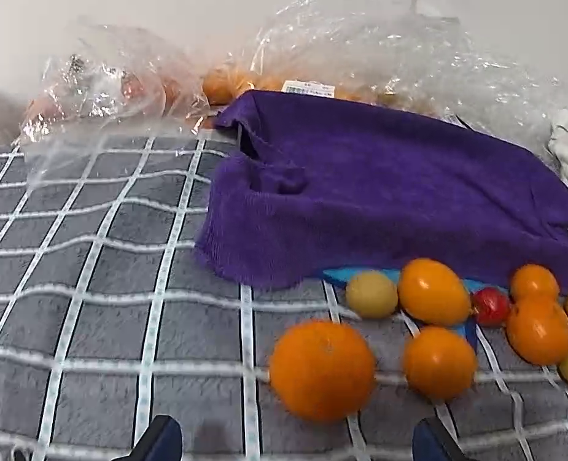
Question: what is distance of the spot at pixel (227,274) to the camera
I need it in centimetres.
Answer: roughly 18.9 centimetres

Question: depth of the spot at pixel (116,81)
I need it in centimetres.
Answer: roughly 31.6 centimetres

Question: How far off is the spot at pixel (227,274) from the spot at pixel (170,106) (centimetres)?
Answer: roughly 21.2 centimetres

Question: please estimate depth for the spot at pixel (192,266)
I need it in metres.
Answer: roughly 0.191 metres

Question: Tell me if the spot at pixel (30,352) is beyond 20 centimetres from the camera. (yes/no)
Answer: no

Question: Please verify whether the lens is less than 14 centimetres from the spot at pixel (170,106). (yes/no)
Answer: no

